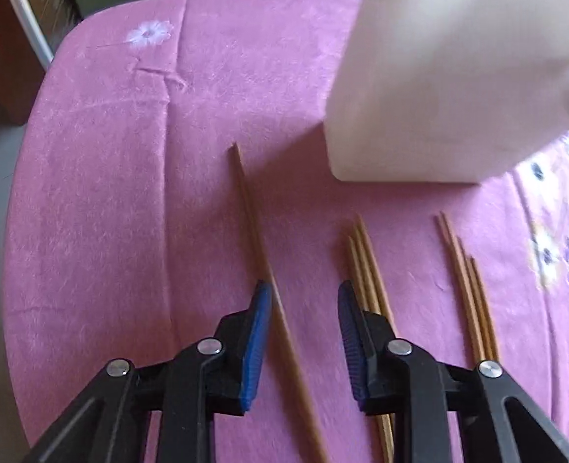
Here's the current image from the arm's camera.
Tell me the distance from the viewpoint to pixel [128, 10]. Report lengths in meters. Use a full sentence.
The distance from the camera to pixel [128, 10] is 0.203 meters.
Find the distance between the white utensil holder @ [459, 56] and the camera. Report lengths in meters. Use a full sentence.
The depth of the white utensil holder @ [459, 56] is 0.072 meters.
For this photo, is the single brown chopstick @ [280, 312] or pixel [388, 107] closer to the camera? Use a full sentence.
Measured from the camera, the closer of the single brown chopstick @ [280, 312] and pixel [388, 107] is pixel [388, 107].
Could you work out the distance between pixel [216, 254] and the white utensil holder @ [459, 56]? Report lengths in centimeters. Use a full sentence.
distance from pixel [216, 254] to the white utensil holder @ [459, 56] is roughly 14.2 centimeters
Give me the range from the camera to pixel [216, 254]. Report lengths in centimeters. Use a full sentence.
The camera is separated from pixel [216, 254] by 15.7 centimeters.
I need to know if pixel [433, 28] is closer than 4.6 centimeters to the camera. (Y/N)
N
